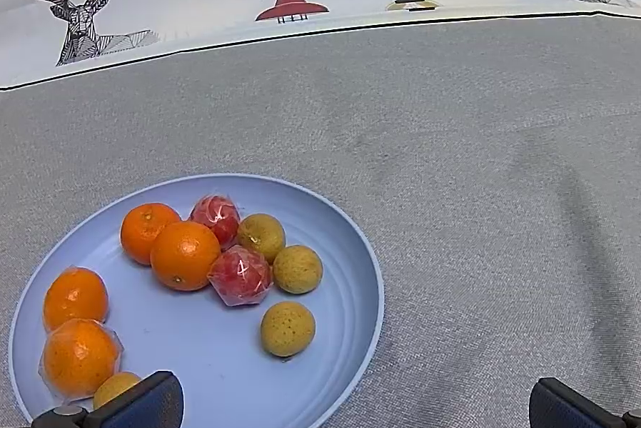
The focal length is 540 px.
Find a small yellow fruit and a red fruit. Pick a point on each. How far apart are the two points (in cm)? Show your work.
Small yellow fruit: pixel (288, 324), depth ≈ 24.7 cm
Red fruit: pixel (240, 272), depth ≈ 26.3 cm
Difference in the image plane ≈ 3.5 cm
Depth difference = 26.3 - 24.7 = 1.6 cm
Straight-line distance = √(difference in the image plane² + depth difference²) = √(3.5² + 1.6²) = 3.8 cm
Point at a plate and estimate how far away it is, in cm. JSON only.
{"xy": [253, 404], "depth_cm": 23.8}
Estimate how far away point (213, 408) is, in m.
0.237
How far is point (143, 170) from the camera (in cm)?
37.2
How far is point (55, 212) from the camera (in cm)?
34.3
